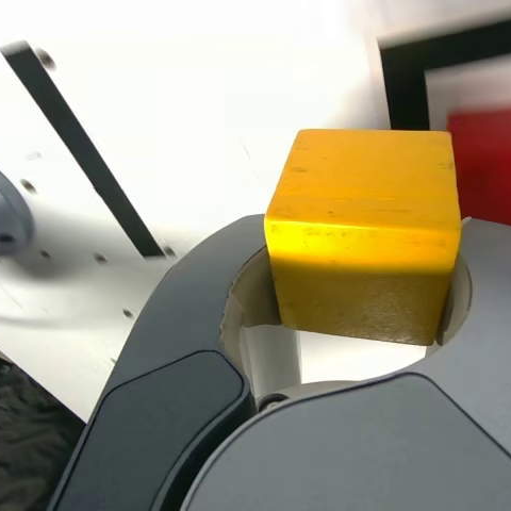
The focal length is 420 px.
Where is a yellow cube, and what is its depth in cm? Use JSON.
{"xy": [362, 220], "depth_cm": 8.5}
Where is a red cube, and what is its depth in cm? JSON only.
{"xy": [509, 149], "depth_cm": 15.8}
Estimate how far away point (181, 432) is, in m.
0.064
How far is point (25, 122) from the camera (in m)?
0.245
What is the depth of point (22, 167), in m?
0.271
